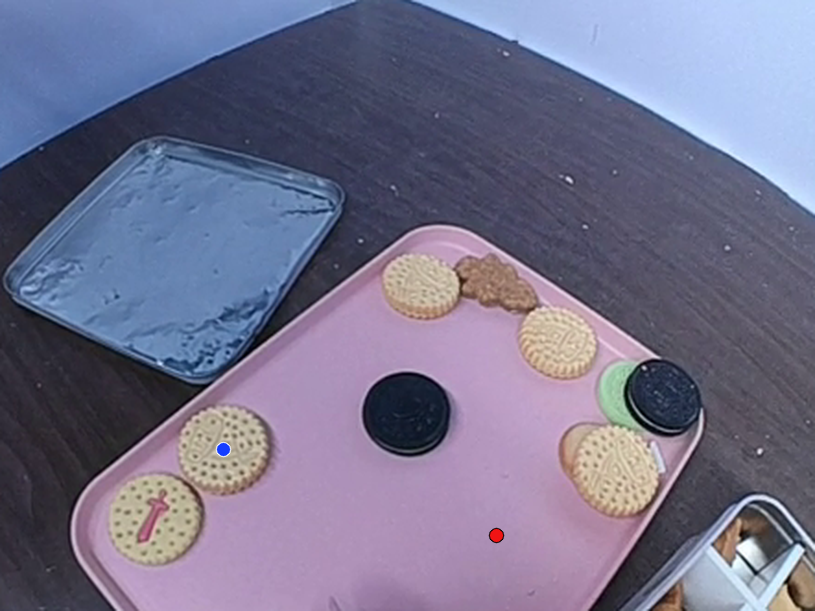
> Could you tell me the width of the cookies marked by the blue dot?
The cookies marked by the blue dot has a width of 1.9 inches.
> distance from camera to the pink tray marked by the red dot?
The image puts the pink tray marked by the red dot at a depth of 11.5 inches.
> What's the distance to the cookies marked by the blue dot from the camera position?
The z-distance from the camera to the cookies marked by the blue dot is 12.3 inches.
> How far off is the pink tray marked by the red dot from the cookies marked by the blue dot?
A string stretched from the cookies marked by the blue dot to the pink tray marked by the red dot would measure 5.6 inches.
